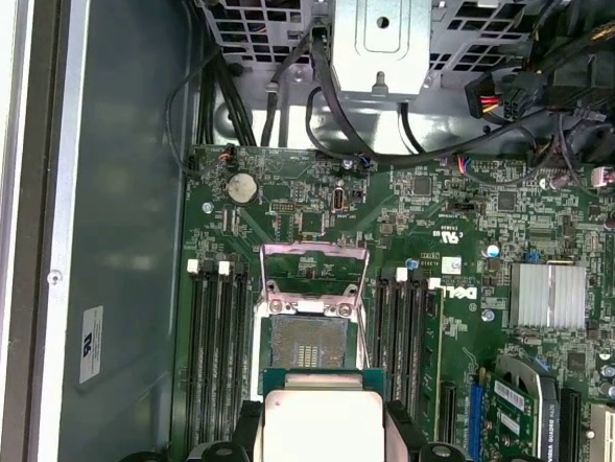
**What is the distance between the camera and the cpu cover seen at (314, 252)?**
About 283 mm.

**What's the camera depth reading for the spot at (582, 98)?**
About 220 mm.

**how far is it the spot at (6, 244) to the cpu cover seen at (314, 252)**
About 234 mm.

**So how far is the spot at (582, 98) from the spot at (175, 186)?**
About 242 mm.

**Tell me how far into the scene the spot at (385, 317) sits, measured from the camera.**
About 278 mm.

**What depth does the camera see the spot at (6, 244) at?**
About 305 mm.

